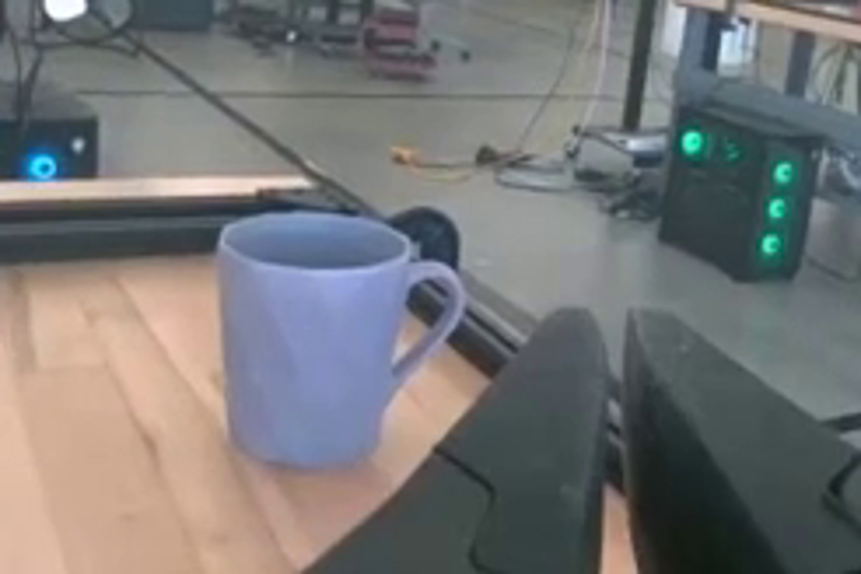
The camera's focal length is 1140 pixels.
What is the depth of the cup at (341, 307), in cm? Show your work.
Real size ≈ 11.8 cm
Opposite edges: (341, 218), (341, 463)
Size in the image = 463 − 218 = 245 px
Depth = focal length × real size / size in the image = 1140 × 11.8 / 245 = 54.9 cm
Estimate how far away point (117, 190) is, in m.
0.85
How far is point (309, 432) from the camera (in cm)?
51.4
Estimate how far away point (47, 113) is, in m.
2.72
